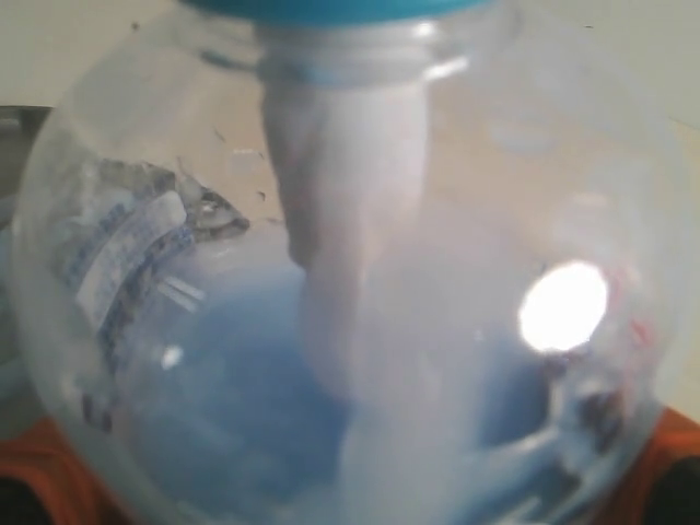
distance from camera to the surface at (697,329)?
~309 millimetres
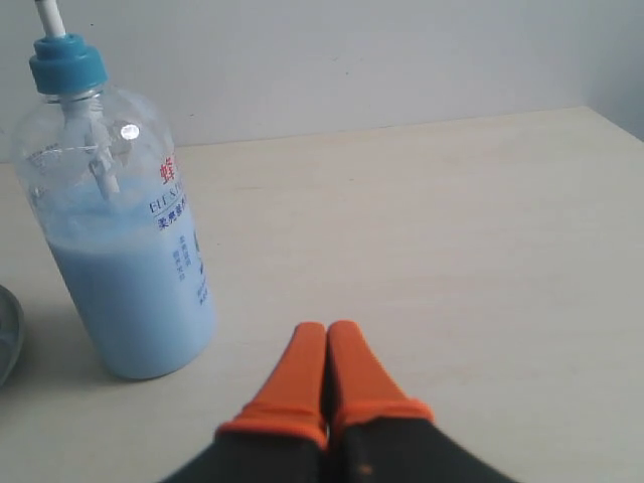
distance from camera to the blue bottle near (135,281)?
~300 millimetres
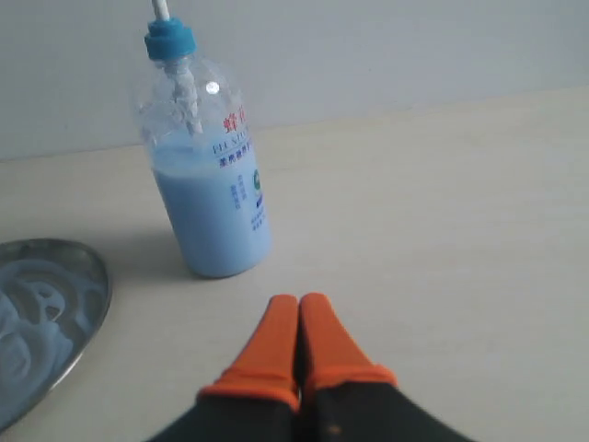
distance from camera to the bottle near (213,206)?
~368 millimetres
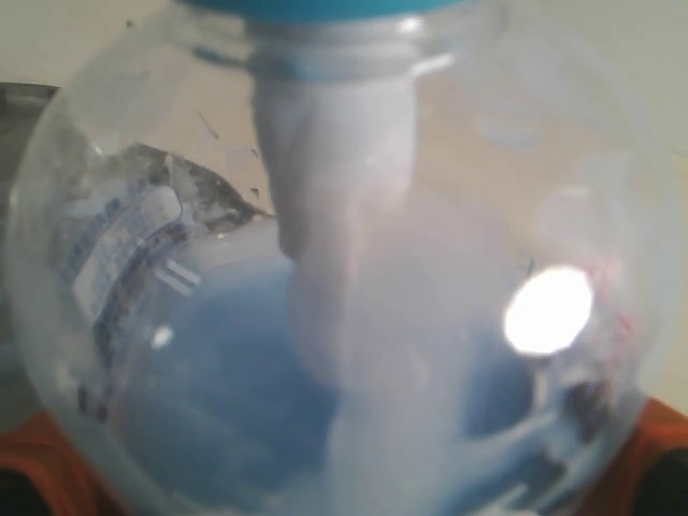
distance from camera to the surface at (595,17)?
~406 millimetres
